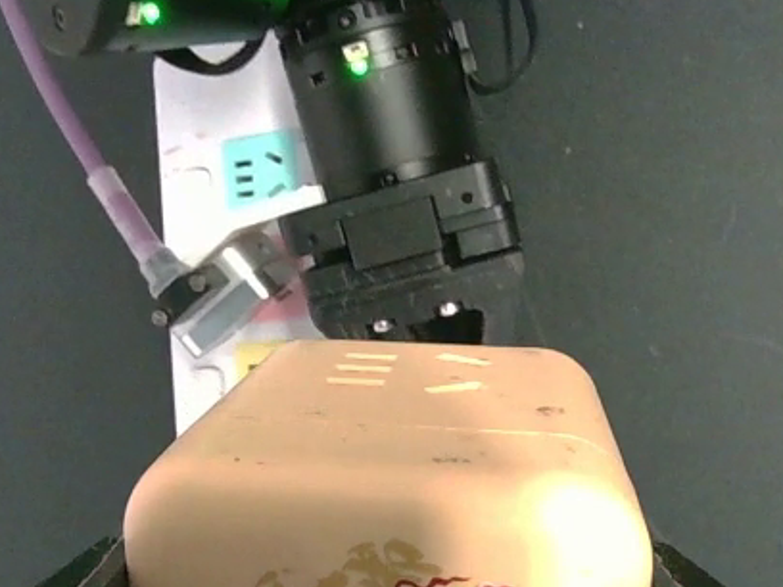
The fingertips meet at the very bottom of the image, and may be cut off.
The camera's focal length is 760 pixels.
Checking alignment with the socket at column 212, row 146: does the arm go left or right?
Answer: left
distance from fingertips to the plug at column 221, row 302?
Answer: around 7.0 inches
From the tips of the fingers, how far forward along the approach axis is the socket at column 212, row 146?
Answer: around 9.7 inches
